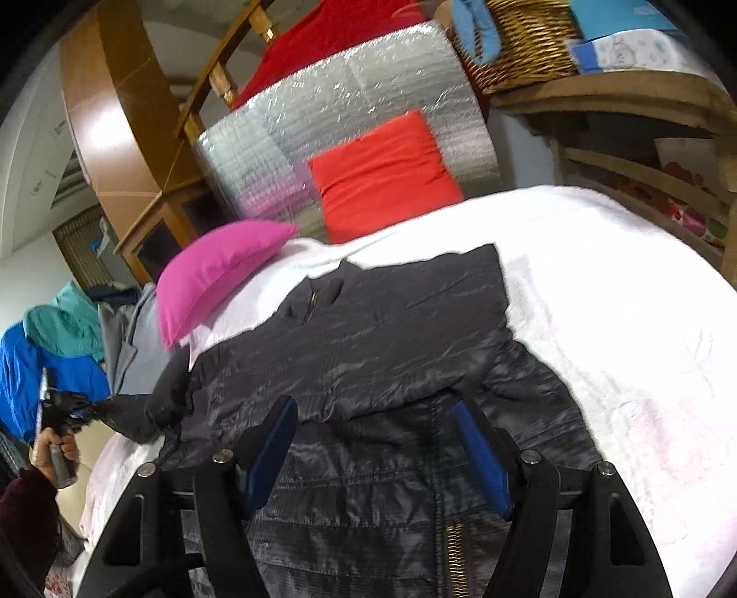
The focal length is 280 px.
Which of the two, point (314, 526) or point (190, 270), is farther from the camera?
point (190, 270)

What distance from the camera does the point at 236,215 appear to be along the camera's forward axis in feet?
3.109

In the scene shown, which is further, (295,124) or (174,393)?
(295,124)

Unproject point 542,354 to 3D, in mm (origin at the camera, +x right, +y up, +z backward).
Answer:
(152, -27, -223)

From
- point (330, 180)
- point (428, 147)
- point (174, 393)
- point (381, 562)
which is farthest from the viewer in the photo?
point (330, 180)

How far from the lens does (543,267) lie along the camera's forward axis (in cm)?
30.4

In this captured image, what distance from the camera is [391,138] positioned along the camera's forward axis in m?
0.708

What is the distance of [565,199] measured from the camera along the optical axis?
42.0cm

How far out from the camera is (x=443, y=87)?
2.049 ft

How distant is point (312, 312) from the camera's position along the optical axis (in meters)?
0.425

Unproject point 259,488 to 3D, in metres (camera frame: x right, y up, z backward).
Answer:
(-0.034, -0.049, -0.069)

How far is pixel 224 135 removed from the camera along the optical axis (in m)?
0.732

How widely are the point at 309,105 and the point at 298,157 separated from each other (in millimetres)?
190

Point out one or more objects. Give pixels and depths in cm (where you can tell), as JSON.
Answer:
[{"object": "pink pillow", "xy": [216, 272], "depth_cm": 52.6}, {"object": "white-pink bed cover", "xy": [621, 299]}, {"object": "wicker basket", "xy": [525, 41]}, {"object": "sleeve", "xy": [137, 414], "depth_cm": 29.5}, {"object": "dark quilted jacket", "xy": [392, 331], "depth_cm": 28.0}, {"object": "silver foil panel", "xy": [346, 106], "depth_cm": 70.1}]

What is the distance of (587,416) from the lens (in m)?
0.160

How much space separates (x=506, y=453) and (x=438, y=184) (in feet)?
2.424

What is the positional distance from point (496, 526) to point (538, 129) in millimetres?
1054

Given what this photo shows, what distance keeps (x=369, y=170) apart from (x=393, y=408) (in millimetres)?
720
